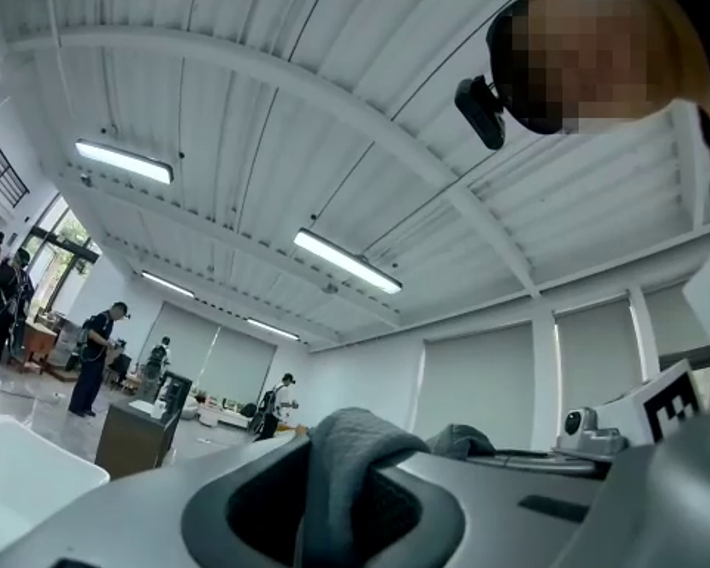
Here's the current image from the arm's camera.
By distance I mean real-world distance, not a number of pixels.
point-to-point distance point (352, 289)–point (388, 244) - 1.02 meters
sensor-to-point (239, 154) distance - 1.65 meters
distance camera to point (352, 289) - 3.12 meters
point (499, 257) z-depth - 2.11 meters
